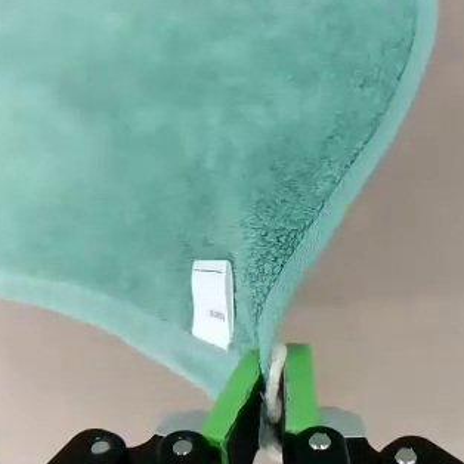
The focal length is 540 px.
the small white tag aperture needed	22 millimeters
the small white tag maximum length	49 millimeters
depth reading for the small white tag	298 millimeters
